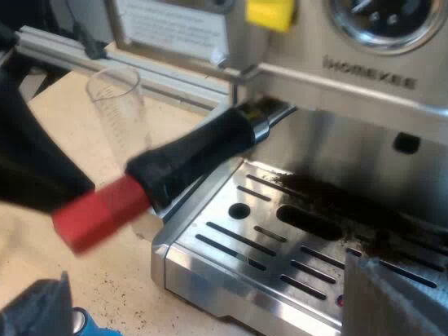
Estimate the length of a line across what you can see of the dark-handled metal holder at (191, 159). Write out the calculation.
Actual size ≈ 2.7 cm
Edges: (159, 147), (187, 187)
Apparent size = √((187 − 159)² + (187 − 147)²) = 49 px
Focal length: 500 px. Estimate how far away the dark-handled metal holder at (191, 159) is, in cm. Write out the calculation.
Depth = focal length × actual size ÷ apparent size = 500 × 2.7 ÷ 49 = 27.6 cm
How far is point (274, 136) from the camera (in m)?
0.426
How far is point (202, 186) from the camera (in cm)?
45.7
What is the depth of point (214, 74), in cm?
26.4
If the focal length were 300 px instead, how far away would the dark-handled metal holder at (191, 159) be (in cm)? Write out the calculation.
Depth = focal length × actual size ÷ apparent size = 300 × 2.7 ÷ 49 = 16.5 cm
